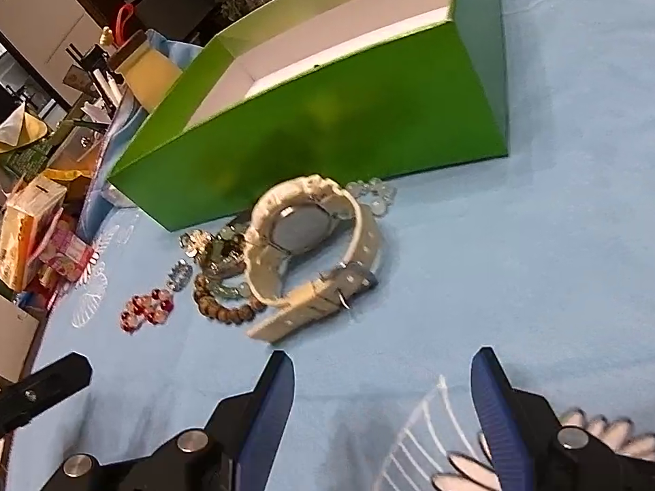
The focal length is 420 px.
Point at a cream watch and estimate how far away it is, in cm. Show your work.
Pixel: (298, 213)
Edges: (310, 176), (315, 320)
Span in the image = √((315 - 310)² + (320 - 176)²) = 144 px
Actual span ≈ 6.5 cm
Distance = focal length · actual span / span in the image = 420 · 6.5 / 144 = 19.0 cm
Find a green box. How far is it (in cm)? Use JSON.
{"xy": [370, 71], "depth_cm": 16.3}
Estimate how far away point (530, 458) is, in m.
0.07
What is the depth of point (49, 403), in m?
0.14
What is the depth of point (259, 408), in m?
0.09
